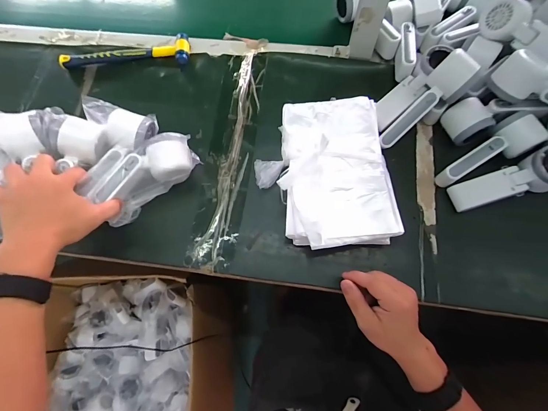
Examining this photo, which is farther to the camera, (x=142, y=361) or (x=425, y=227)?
(x=142, y=361)

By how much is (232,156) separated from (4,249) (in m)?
0.310

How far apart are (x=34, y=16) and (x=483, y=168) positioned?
6.390ft

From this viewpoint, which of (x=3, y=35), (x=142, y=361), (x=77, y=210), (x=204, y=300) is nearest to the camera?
(x=77, y=210)

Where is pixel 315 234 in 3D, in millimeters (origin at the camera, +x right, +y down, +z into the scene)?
(55, 39, 391)

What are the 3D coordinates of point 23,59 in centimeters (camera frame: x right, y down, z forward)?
(-50.4, -29.4, 59.3)

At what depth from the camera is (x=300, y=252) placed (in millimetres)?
441

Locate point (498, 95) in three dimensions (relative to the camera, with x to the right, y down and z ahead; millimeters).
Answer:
(345, -169, 452)

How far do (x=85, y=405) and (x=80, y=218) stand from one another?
69.9 cm

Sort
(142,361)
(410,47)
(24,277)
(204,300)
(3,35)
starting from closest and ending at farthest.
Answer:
(24,277)
(410,47)
(3,35)
(142,361)
(204,300)

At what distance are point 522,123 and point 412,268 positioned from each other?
0.258 m

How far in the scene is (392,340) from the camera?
13.93 inches

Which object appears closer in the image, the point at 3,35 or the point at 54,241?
the point at 54,241

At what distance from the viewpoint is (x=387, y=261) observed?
438 millimetres

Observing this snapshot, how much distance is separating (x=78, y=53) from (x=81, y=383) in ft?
2.808

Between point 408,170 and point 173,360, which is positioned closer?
point 408,170

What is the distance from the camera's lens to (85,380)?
831mm

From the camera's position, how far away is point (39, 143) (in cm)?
39.3

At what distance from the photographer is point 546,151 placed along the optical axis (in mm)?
407

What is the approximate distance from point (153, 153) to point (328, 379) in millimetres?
503

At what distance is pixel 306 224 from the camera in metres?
0.396

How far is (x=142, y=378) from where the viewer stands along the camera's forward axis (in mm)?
766

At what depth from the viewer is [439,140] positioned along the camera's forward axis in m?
0.480
